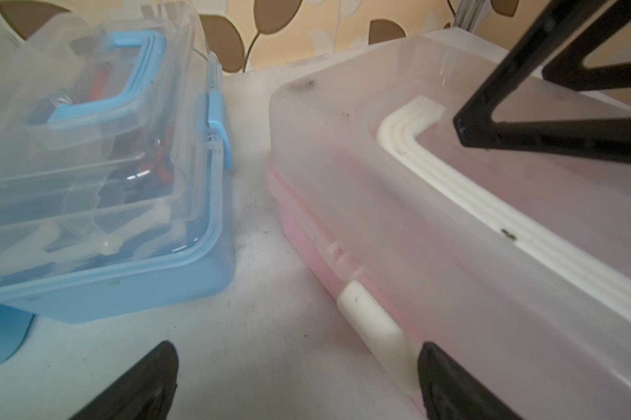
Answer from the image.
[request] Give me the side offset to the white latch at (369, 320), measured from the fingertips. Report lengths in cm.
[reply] 3.4 right
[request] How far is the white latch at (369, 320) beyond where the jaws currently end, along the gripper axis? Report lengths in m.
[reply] 0.021
